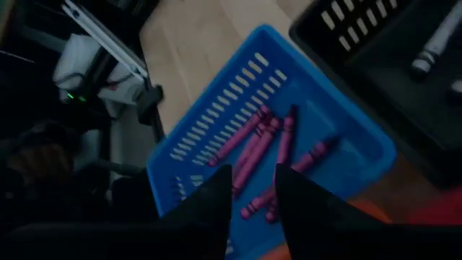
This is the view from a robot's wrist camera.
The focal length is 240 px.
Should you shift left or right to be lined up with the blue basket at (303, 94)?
right
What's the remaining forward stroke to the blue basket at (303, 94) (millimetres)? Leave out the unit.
84
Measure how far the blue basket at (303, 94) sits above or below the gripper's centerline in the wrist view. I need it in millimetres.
19 up
